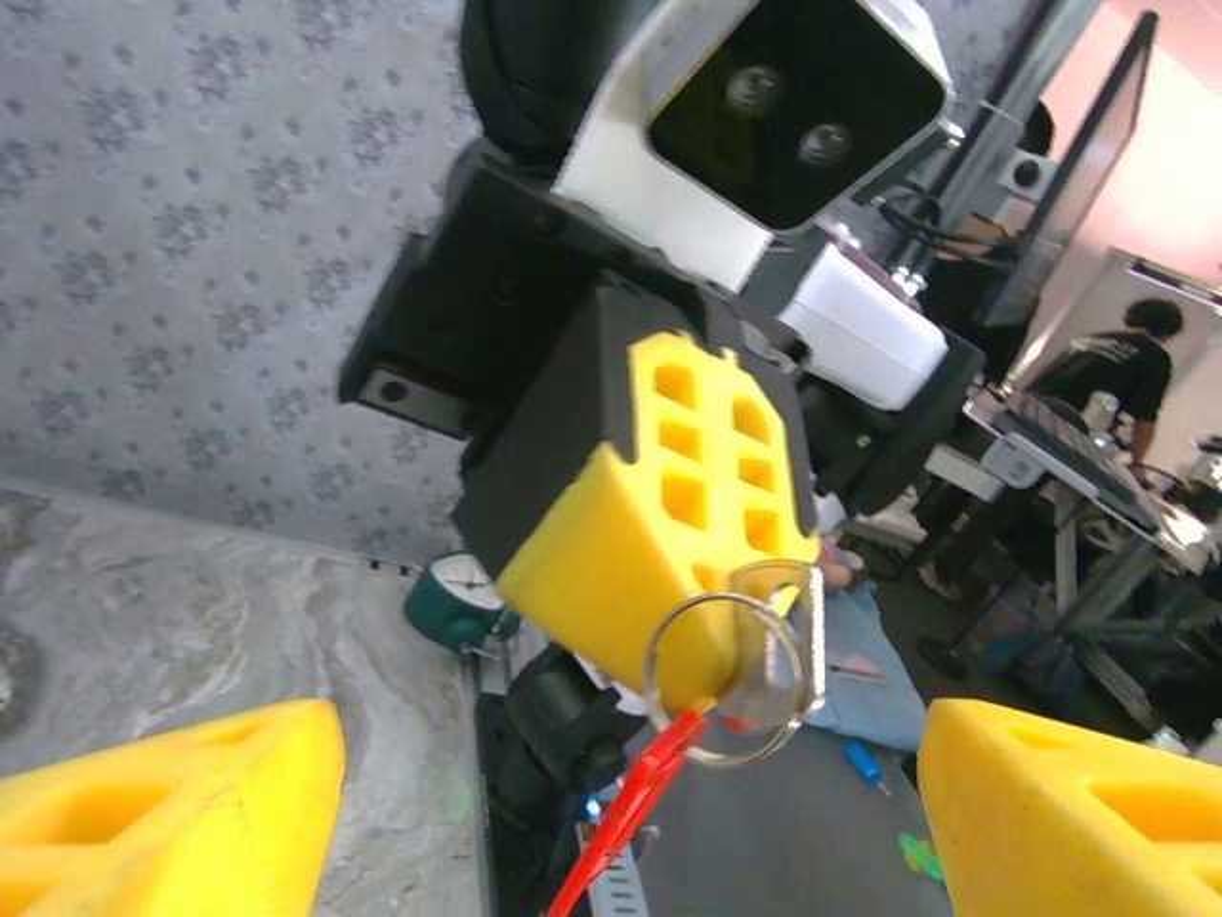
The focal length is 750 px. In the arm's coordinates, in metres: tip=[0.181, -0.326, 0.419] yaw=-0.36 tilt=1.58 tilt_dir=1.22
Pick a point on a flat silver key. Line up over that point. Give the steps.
Flat silver key: at (797, 621)
Spot straight below the gripper: below the picture
Error right in the picture ≈ 0.018 m
Error up in the picture ≈ 0.015 m
Picture right, in the arm's axes = (cos(yaw), sin(yaw)) = (cos(-0.36), sin(-0.36)) = (0.936, -0.352)
Picture up, in the arm's axes = (-sin(yaw), cos(yaw)) = (0.352, 0.936)
Move = error right × picture right + error up × picture up = 0.018 × (0.936, -0.352) + 0.015 × (0.352, 0.936) = (0.022, 0.008) m
Goal = tip + move = (0.181, -0.326) + (0.022, 0.008) = (0.203, -0.318) m
Length of the move = √(0.022² + 0.008²) = 0.023 m
Already lined up (within 0.02 m)? 0.023 ≥ 0.02, so no
